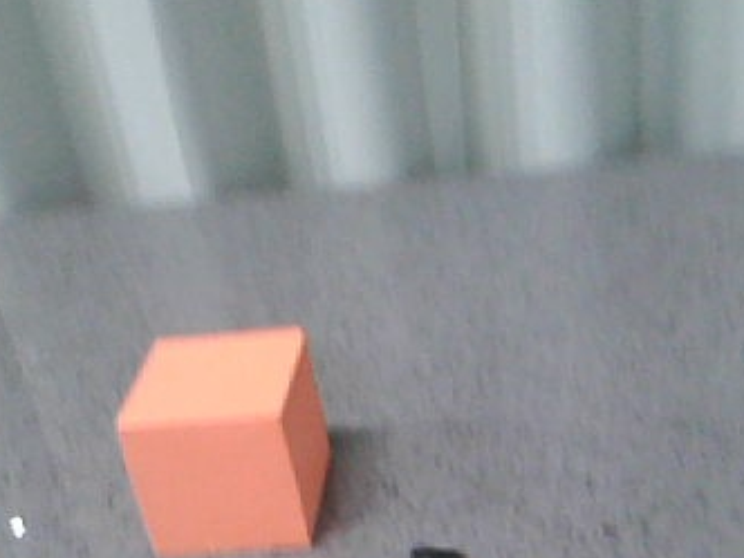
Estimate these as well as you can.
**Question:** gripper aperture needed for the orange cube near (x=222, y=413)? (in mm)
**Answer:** 79 millimeters

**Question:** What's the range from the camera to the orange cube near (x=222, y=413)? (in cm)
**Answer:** 38.6 centimeters

